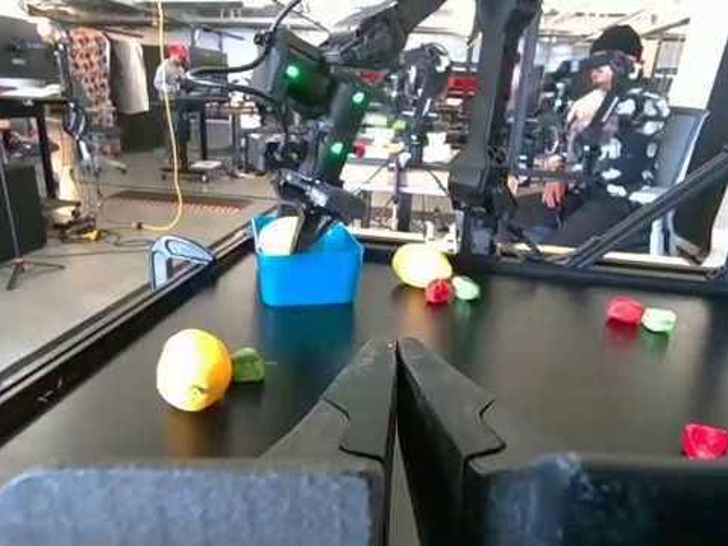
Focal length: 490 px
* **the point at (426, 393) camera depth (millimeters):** 78
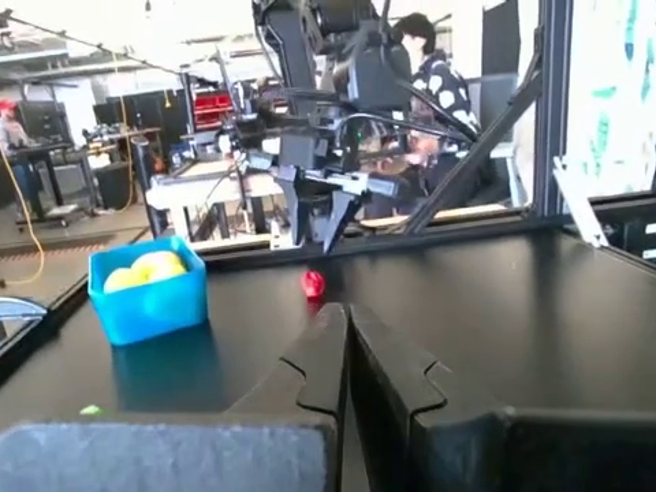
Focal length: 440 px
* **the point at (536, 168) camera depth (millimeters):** 668
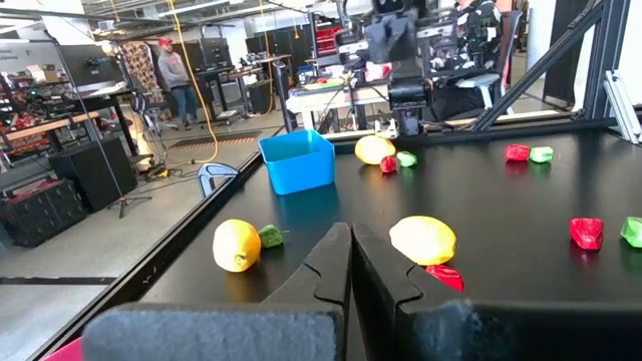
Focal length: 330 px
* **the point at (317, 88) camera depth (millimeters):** 1778
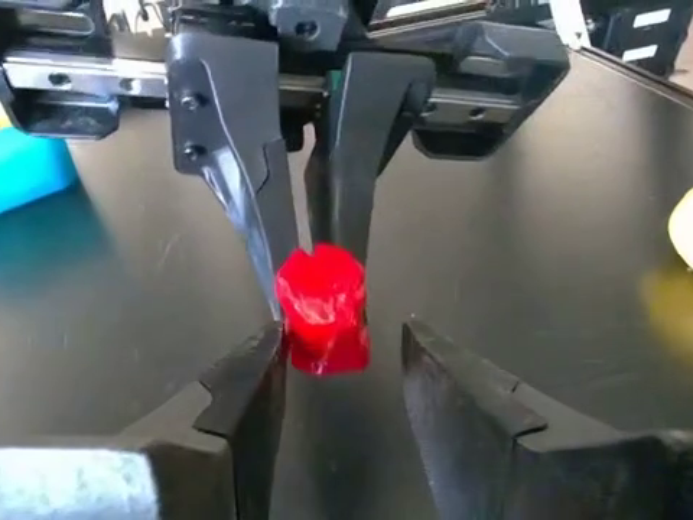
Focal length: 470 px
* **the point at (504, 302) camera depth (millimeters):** 247
